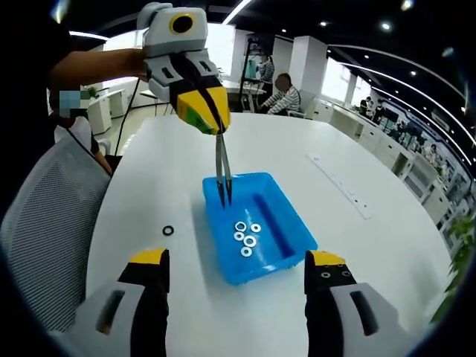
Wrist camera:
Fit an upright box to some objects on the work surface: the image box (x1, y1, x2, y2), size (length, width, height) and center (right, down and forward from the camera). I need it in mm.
1. blue plastic tray: [203, 173, 318, 285], [171, 124, 53], [21, 66, 226] mm

